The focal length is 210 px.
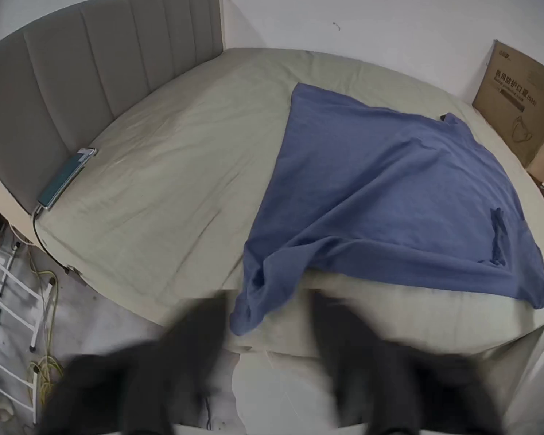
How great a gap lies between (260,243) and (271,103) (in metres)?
0.339

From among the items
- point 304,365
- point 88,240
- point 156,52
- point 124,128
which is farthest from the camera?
point 156,52

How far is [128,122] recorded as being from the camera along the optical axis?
38.4cm

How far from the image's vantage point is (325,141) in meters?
0.327

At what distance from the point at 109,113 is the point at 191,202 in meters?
0.417

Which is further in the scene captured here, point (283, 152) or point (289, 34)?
point (289, 34)

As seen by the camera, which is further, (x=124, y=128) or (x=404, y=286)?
(x=124, y=128)

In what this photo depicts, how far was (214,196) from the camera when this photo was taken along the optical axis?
0.256m

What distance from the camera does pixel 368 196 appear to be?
248 mm

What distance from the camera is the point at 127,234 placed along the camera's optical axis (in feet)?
0.717

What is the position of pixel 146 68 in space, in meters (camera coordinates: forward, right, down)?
(0.436, -0.375, -0.442)

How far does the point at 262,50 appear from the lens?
0.802 m

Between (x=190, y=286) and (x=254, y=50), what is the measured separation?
1.084 meters

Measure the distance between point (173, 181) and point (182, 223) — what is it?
0.077 metres

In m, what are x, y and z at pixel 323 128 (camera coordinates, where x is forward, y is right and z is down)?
(0.353, 0.097, -0.165)

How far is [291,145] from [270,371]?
0.989 ft

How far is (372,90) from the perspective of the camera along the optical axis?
20.24 inches

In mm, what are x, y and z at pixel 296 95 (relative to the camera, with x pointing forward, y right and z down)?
(422, 57, -281)

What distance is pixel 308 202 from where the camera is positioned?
0.820ft

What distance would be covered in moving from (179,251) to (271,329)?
126 millimetres

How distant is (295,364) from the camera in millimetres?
145

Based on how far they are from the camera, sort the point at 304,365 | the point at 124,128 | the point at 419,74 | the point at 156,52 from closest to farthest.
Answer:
the point at 304,365, the point at 124,128, the point at 156,52, the point at 419,74

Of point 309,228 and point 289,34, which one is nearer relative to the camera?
point 309,228
